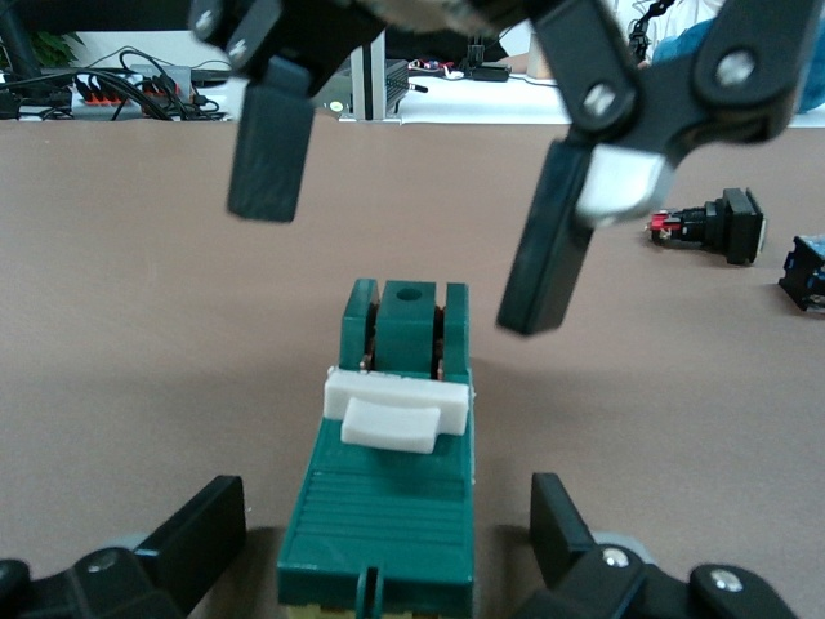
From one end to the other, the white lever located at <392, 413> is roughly 1.5 inches.
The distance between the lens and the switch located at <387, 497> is 4.7 inches.
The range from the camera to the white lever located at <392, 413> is 5.0 inches.
